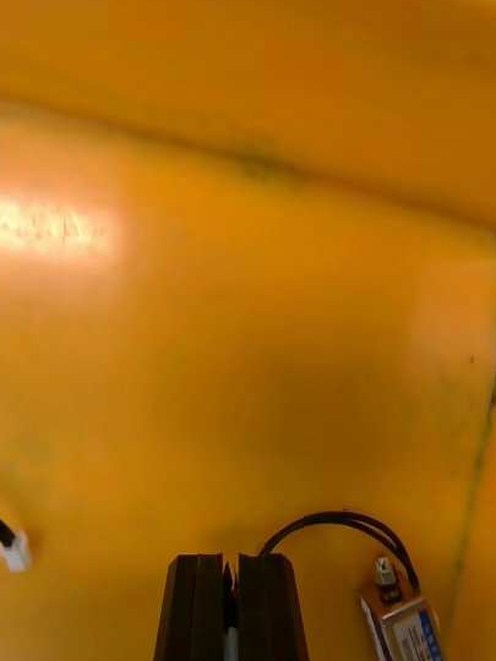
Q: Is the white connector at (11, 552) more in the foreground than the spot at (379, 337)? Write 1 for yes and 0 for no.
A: 1
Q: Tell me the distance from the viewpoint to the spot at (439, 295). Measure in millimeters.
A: Roughly 134 millimeters.
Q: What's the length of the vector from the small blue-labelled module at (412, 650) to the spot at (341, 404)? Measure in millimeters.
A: Roughly 64 millimeters.
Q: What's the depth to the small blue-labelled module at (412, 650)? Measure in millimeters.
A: Roughly 119 millimeters.
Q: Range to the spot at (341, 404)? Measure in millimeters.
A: Roughly 129 millimeters.
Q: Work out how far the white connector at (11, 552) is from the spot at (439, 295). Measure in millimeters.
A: Roughly 126 millimeters.
